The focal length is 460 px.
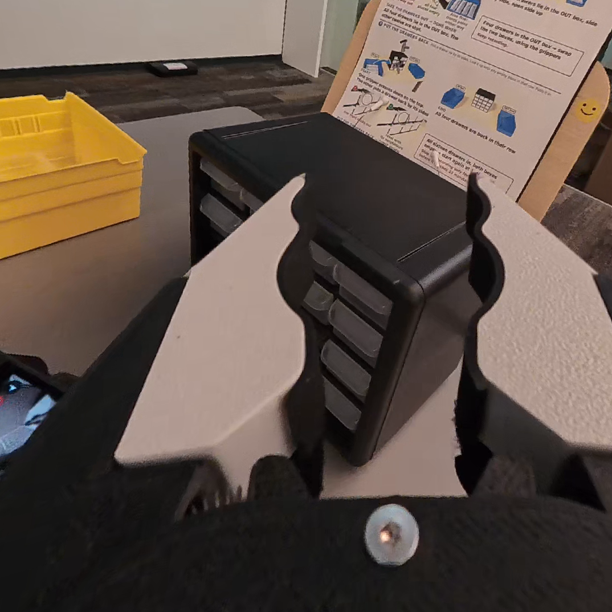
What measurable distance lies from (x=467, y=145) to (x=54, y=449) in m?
0.51

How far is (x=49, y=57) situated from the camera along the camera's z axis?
2.68 metres

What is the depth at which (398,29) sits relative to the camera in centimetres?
51.1

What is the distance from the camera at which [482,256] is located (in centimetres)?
9.6

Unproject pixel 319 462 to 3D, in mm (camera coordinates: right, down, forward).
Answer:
(20, 125, 436)

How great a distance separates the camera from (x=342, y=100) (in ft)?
1.92

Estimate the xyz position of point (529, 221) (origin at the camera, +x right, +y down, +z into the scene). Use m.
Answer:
(0.053, -0.020, 0.098)

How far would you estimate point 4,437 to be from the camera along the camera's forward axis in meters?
0.23

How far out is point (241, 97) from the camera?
2.90 meters

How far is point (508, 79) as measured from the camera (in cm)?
43.4

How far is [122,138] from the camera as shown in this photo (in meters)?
0.63

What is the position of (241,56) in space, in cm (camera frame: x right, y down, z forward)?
(-47.4, -194.3, 336.2)

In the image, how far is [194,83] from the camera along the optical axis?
2965mm
